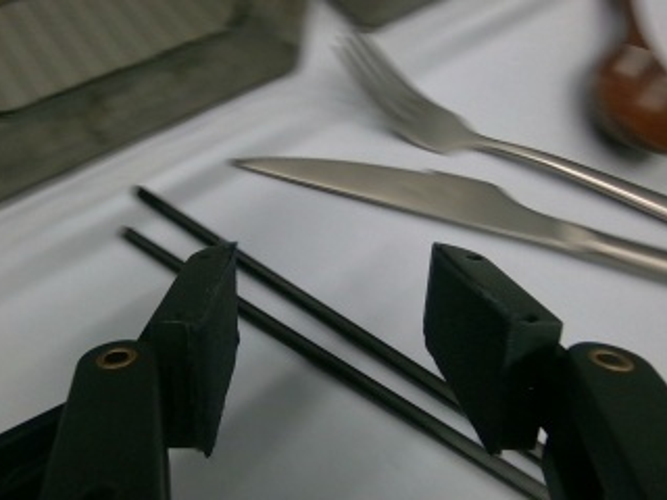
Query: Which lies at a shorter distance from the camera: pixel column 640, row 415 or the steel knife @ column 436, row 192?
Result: Pixel column 640, row 415
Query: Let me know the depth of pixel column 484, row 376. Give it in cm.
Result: About 8.1 cm
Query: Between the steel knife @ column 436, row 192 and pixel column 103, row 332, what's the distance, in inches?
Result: About 4.8 in
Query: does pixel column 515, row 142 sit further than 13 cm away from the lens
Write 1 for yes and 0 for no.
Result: 1
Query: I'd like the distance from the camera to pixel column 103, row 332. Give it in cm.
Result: About 13.0 cm
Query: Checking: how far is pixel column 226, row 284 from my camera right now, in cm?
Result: About 8.6 cm
